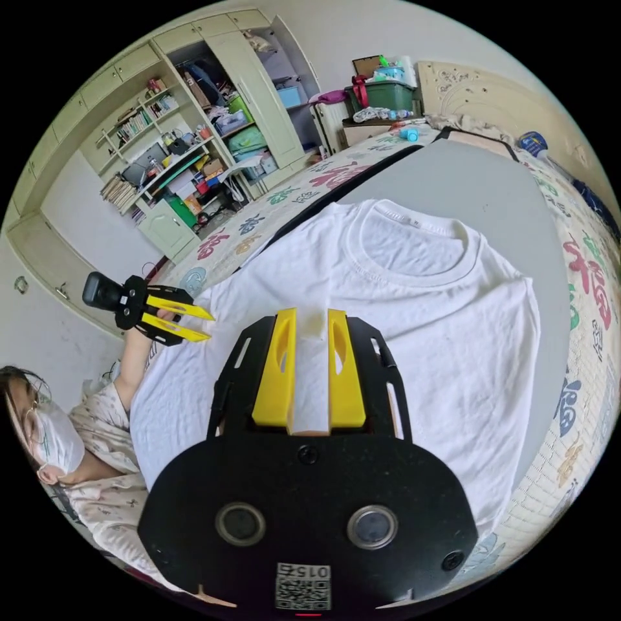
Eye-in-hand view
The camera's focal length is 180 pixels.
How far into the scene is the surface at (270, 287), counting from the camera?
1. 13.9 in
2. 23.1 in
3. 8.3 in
1.

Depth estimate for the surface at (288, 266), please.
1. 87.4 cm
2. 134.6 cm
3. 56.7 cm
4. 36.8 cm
4.

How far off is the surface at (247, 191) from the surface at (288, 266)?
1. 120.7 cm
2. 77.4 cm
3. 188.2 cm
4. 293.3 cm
4.

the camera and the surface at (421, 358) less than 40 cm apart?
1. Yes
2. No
1.

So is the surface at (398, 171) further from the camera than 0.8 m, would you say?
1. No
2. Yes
1.

